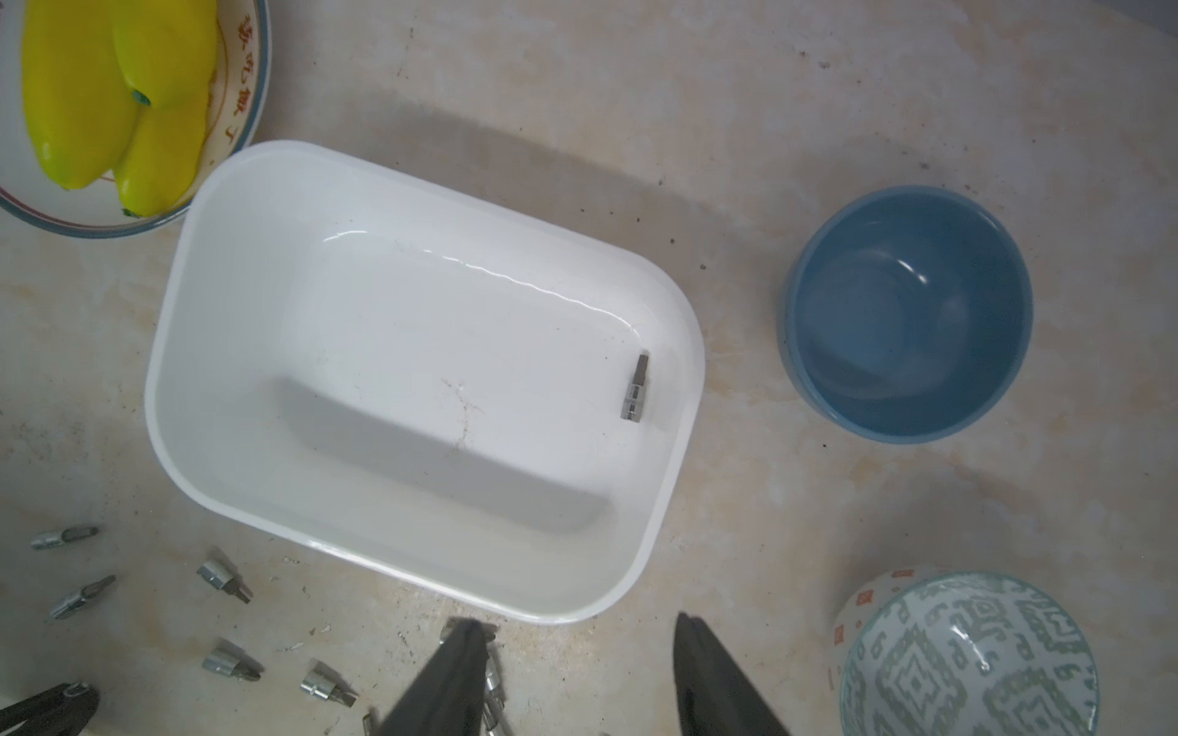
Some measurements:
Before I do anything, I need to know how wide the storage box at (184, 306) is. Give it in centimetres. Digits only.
16.3
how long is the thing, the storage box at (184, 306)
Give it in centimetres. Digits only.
24.2
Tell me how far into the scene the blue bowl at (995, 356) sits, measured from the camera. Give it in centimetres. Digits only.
20.6
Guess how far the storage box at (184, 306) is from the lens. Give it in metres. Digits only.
0.187
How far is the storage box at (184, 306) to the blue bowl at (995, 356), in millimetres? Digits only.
389
